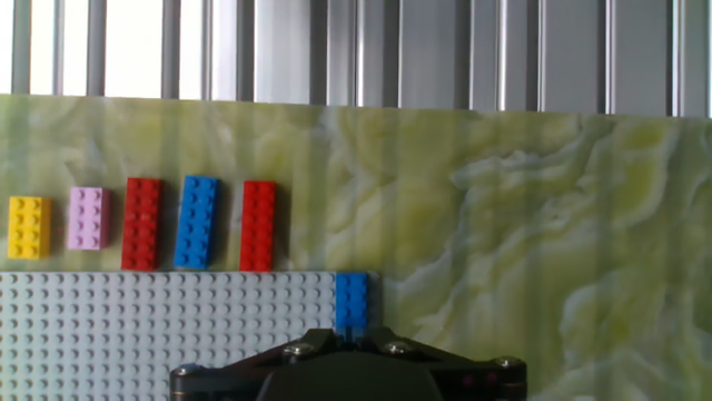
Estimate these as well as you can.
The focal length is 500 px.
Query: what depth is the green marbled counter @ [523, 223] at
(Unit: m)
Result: About 0.277 meters.
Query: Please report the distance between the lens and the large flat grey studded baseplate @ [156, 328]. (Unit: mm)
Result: Around 268 millimeters.
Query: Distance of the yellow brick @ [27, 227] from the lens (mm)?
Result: Approximately 258 millimeters.
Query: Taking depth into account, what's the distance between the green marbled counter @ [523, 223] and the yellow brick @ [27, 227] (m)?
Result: About 0.261 meters.
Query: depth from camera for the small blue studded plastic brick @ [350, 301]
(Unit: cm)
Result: 26.4 centimeters, roughly.
